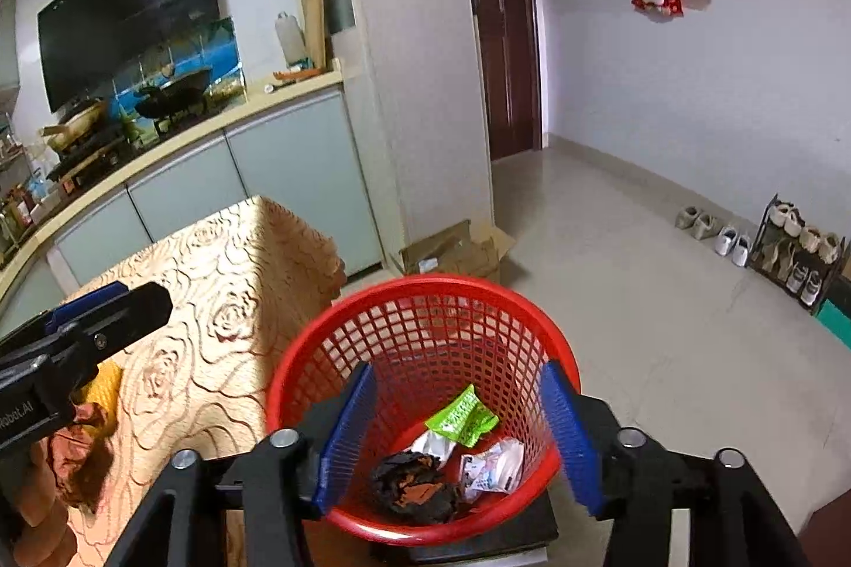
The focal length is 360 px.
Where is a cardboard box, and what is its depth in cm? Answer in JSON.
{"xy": [463, 248], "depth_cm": 108.6}
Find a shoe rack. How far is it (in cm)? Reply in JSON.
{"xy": [759, 251], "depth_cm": 112.2}
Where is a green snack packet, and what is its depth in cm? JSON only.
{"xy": [466, 418], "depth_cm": 32.4}
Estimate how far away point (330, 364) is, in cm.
27.4
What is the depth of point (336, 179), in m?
1.101
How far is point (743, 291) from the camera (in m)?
1.081
